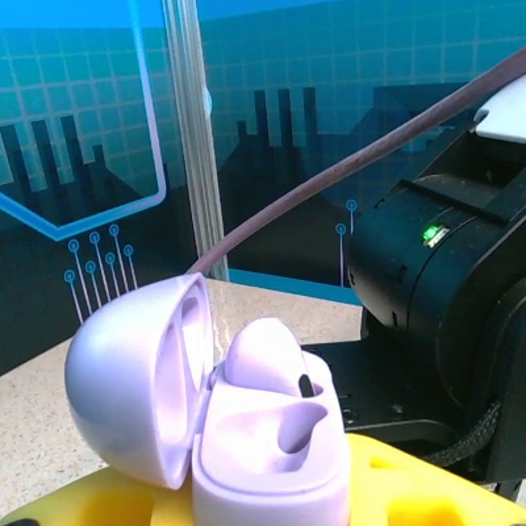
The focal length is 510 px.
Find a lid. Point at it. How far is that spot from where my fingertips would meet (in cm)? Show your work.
Where the fingertips would meet: at (272, 467), depth ≈ 9.3 cm
Lid: at (138, 368), depth ≈ 6.4 cm
Forward = object depth − fingertip depth = 6.4 − 9.3 = -2.9 cm
Right of the fingertips ≈ -1.7 cm
Down from the fingertips ≈ -2.3 cm
Total distance = √(forward² + right² + down²) = √((-2.9)² + (-1.7)² + (-2.3)²) = 4.1 cm
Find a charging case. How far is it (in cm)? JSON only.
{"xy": [255, 425], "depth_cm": 7.2}
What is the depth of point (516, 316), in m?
0.121
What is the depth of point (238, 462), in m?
0.064
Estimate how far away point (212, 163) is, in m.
0.874
